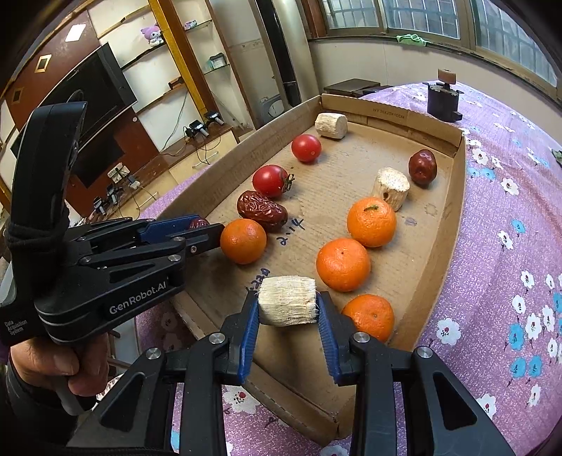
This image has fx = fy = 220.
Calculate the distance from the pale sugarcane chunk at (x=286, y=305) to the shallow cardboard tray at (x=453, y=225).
approx. 12.5cm
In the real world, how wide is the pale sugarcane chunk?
approx. 3.0cm
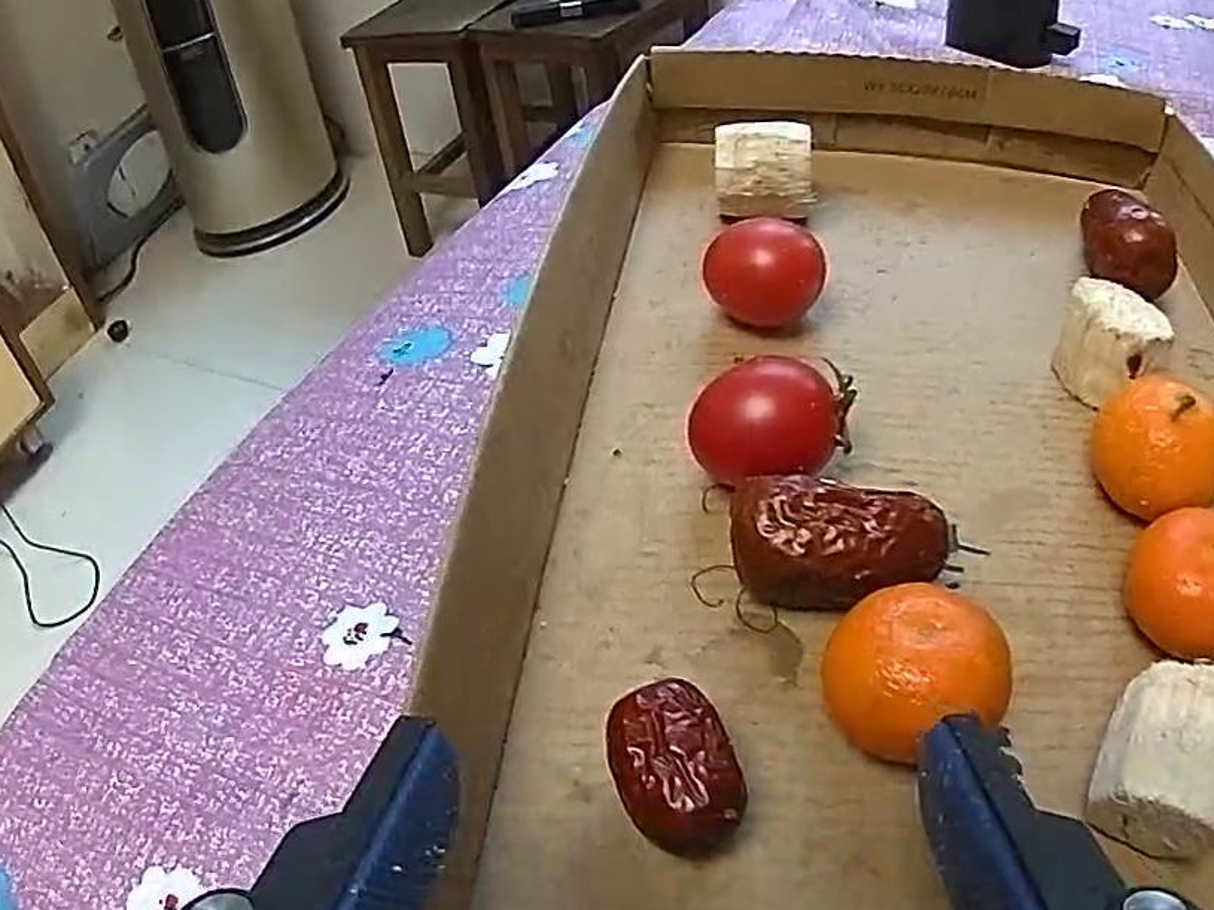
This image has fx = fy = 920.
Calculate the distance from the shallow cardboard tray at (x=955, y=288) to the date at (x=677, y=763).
approx. 17.9cm
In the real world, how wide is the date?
approx. 2.1cm
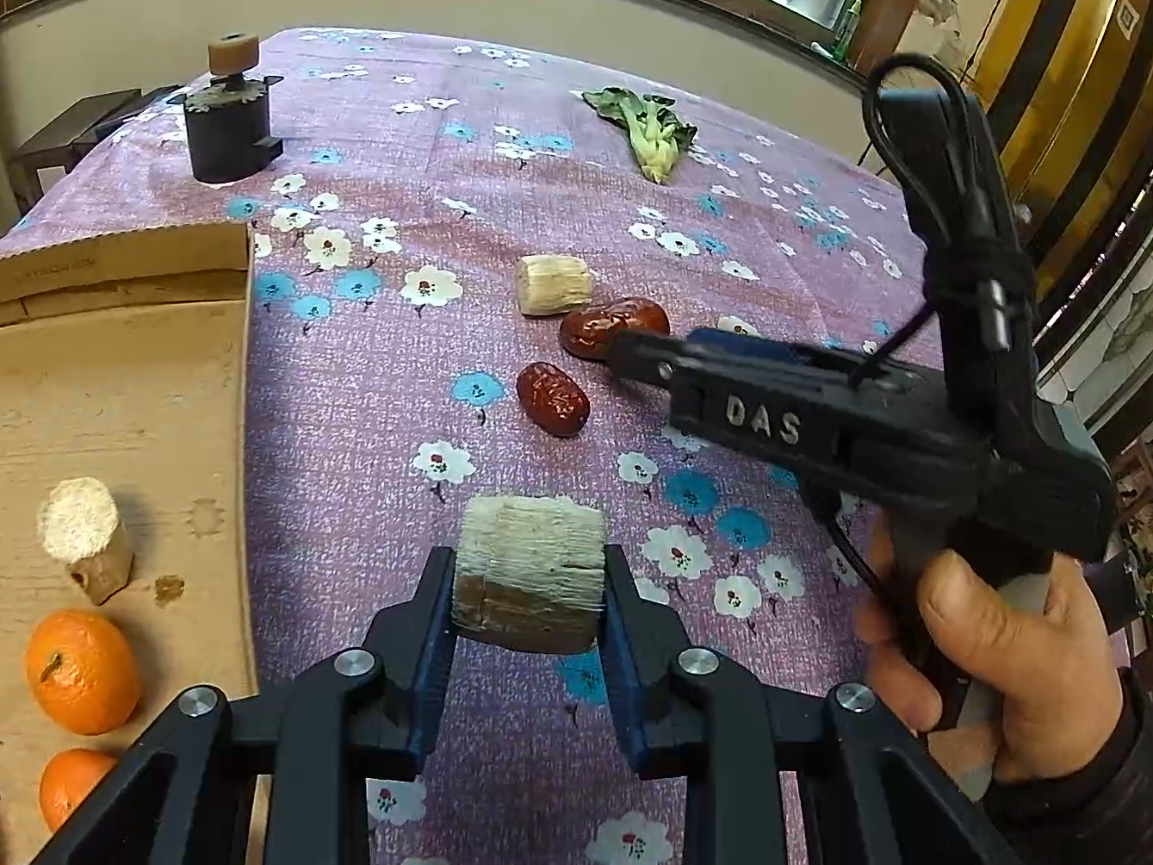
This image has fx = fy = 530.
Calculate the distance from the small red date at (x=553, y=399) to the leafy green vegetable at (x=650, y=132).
approx. 30.5cm
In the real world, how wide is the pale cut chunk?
approx. 2.9cm
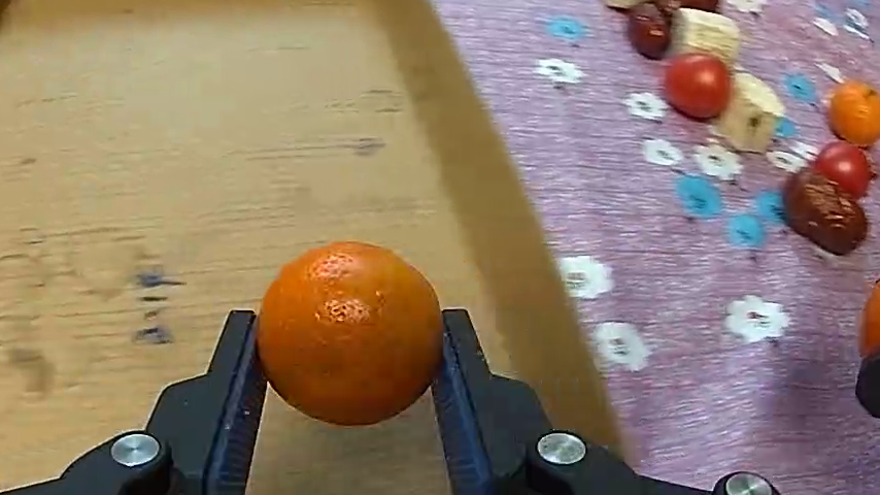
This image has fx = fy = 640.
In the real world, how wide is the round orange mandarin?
approx. 3.3cm
